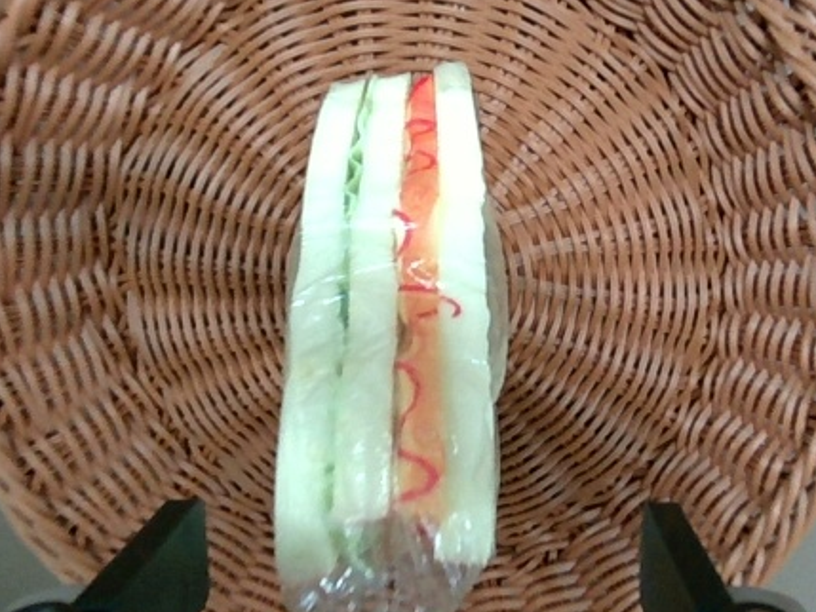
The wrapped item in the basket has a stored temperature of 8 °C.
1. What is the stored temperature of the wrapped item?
Its stored temperature is 8 °C.
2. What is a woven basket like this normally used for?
It is normally used for holding or carrying things such as food.
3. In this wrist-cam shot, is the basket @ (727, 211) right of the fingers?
Yes.
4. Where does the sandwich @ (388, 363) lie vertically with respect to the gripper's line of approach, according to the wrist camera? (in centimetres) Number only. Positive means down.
-3.0
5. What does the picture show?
It shows a plastic-wrapped sandwich lying in a brown wicker basket, seen from above between two dark gripper fingers.
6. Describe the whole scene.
A sandwich in clear plastic wrap lies in a brown woven basket, with its layered edge facing up. Between the pale bread layers there is a green filling on one side and an orange-red filling with red squiggles on the other. Two dark gripper fingers show at the lower left and lower right corners.
